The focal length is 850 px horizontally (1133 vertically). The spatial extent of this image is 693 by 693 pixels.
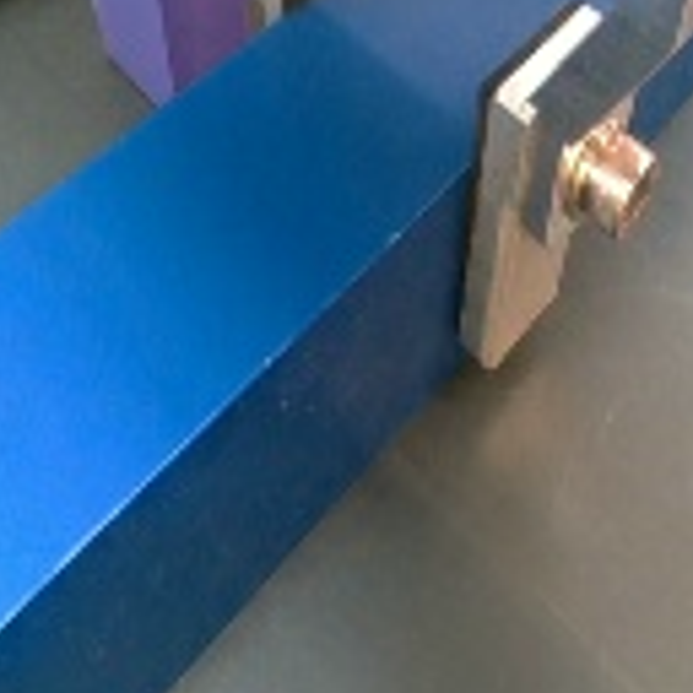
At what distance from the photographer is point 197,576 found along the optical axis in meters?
0.127

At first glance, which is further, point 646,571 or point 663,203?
point 663,203

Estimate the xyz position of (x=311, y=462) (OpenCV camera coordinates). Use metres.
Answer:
(-0.006, 0.014, 0.139)

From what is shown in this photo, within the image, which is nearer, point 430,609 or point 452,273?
point 430,609

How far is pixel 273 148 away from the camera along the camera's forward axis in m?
0.136

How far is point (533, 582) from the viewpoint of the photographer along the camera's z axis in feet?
0.412

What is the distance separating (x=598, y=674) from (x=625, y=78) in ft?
0.213

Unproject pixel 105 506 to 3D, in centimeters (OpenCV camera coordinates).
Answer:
(-3.0, 1.5, 10.5)

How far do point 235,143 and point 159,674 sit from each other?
6.2 cm

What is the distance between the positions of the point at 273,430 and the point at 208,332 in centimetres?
1.5

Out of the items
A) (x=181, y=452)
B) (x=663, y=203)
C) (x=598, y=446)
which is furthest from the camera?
(x=663, y=203)

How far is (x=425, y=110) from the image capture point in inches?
5.51

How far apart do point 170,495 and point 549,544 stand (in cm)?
5.7

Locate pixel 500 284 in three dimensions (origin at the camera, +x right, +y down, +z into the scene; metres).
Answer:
(0.025, -0.008, 0.140)

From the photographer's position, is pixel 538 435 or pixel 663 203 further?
pixel 663 203

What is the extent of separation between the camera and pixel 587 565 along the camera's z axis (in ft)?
0.415

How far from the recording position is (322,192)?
131 mm

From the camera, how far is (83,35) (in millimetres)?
201

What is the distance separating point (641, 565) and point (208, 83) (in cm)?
9.0

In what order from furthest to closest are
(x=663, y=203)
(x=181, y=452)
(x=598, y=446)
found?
1. (x=663, y=203)
2. (x=598, y=446)
3. (x=181, y=452)

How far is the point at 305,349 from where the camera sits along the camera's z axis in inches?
4.78

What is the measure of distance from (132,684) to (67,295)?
0.137 feet

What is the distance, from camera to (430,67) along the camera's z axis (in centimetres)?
14.6
